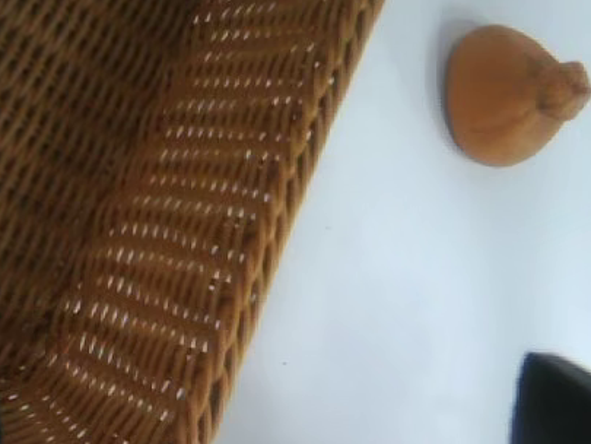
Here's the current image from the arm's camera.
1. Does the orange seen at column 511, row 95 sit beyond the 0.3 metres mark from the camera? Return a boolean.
True
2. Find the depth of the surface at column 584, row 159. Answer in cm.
56.7 centimetres.
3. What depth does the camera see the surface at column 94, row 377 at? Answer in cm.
26.1 centimetres.
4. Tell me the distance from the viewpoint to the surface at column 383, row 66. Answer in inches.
16.5 inches.
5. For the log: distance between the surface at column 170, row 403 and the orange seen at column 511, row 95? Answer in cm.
29.3 centimetres.
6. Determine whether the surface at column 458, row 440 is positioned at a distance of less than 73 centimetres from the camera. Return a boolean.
True
